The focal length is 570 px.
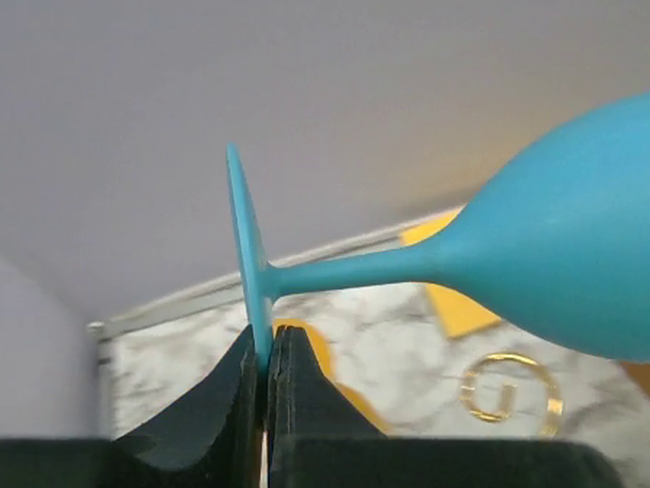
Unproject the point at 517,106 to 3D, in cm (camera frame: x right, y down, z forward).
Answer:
(20.0, -14.3, 60.5)

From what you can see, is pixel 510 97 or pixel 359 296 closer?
pixel 510 97

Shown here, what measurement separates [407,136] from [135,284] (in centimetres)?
37.7

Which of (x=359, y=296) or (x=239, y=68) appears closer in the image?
(x=239, y=68)

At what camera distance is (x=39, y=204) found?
56.8 centimetres

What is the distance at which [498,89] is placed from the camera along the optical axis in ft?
1.908

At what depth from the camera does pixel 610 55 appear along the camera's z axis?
57.9 cm

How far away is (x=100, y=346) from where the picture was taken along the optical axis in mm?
721

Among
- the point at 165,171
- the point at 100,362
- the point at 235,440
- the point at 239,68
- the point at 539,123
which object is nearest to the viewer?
the point at 235,440

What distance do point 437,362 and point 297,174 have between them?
25.0 centimetres

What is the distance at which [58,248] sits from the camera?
0.624m

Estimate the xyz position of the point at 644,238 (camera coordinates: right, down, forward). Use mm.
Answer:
(74, -1, 133)

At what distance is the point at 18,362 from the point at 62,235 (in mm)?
142

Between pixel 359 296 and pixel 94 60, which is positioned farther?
pixel 359 296

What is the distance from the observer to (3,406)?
526 mm

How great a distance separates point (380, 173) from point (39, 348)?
1.406 ft

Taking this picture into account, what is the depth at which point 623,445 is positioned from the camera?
1.707ft

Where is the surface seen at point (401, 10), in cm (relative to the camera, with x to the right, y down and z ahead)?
(6.4, -19.7, 49.0)

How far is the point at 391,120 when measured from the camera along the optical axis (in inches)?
22.99

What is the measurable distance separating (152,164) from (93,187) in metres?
0.067

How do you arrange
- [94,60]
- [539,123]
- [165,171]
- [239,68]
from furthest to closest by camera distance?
[539,123], [165,171], [239,68], [94,60]

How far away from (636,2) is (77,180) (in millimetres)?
552

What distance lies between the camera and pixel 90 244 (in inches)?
24.80
